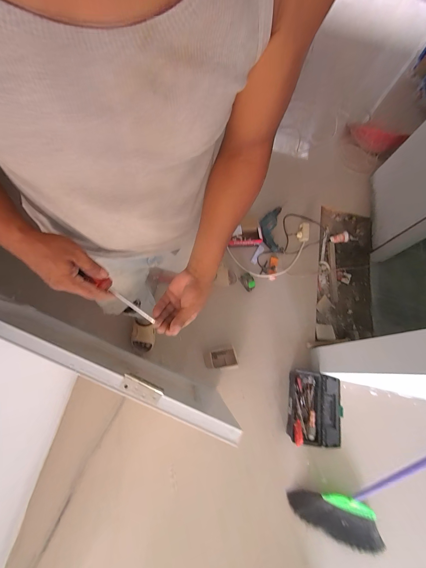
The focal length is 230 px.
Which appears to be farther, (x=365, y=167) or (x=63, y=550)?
(x=365, y=167)

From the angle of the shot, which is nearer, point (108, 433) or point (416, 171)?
point (108, 433)

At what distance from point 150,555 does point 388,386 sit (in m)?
1.20

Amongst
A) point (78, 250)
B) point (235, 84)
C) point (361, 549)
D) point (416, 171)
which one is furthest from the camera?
point (416, 171)

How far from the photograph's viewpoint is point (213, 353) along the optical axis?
1145 millimetres

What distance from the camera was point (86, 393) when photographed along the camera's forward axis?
100.9 centimetres

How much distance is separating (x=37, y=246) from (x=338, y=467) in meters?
1.36

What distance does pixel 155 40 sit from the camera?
152 millimetres

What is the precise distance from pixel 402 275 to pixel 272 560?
1694 mm

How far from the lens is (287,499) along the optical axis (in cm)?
96.6

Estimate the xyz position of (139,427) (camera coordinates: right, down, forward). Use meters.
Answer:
(-0.318, 0.620, 1.008)

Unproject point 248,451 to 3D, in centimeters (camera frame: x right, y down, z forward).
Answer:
(15.3, 72.6, 101.7)

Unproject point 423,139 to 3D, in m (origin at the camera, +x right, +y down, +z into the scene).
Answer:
(1.333, -0.917, 1.481)

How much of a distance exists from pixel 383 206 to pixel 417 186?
0.677ft

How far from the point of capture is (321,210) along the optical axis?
1.60 meters

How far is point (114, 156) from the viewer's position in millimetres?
228

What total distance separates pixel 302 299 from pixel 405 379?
564 mm

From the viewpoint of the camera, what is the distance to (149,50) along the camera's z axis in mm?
156

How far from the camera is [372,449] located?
1.04m

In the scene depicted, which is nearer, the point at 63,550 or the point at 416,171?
the point at 63,550

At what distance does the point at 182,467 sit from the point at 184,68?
1.23m

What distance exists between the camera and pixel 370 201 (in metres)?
1.65

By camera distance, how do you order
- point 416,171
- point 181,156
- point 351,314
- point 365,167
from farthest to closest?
point 365,167 → point 416,171 → point 351,314 → point 181,156
